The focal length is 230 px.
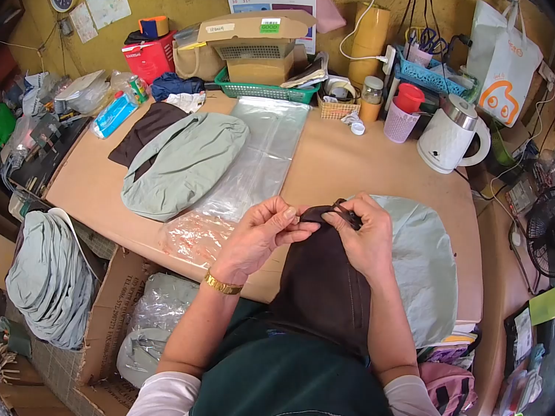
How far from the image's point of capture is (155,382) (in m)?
0.192

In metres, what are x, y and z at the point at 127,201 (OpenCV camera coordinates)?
(-0.382, -0.017, 0.491)

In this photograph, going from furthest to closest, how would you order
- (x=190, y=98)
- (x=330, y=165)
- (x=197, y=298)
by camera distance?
(x=190, y=98)
(x=330, y=165)
(x=197, y=298)

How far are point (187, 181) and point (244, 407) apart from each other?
486 mm

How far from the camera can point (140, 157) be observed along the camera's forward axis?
0.574m

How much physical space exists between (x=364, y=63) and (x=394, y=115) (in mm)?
202

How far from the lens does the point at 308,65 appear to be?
2.291 ft

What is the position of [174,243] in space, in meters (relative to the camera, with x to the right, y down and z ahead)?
(-0.226, 0.078, 0.460)

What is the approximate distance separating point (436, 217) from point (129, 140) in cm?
92.2

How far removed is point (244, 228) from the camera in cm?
27.5

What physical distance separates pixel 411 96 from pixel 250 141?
1.553ft

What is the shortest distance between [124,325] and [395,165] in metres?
1.090

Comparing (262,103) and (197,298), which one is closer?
(197,298)

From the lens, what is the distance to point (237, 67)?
63.3 cm

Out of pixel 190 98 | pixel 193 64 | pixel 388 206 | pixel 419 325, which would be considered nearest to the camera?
pixel 419 325

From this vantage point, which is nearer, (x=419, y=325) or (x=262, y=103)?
(x=419, y=325)

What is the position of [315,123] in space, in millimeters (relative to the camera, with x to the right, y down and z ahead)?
(115, -248, 632)

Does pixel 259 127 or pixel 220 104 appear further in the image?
pixel 220 104

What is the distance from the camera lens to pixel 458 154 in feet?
1.595

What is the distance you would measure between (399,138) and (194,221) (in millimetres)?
615

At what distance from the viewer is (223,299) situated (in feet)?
0.930

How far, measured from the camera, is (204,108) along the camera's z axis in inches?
26.89

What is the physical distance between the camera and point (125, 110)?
2.258ft
